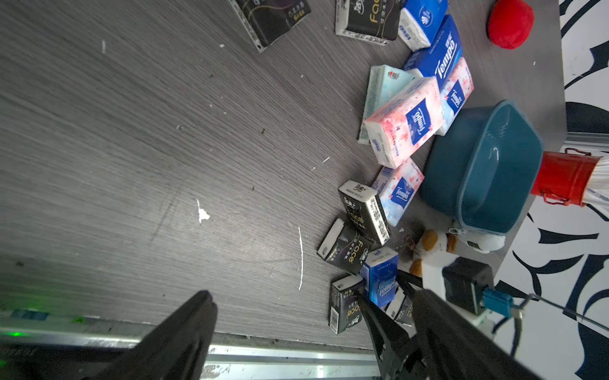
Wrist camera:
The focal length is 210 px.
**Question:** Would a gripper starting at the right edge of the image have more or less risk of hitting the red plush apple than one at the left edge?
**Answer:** More.

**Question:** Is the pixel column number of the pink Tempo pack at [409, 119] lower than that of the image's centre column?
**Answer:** No.

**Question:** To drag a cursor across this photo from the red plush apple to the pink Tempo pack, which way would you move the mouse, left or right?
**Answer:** Left.

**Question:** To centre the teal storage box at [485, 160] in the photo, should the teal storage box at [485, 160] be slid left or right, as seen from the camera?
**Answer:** Left.

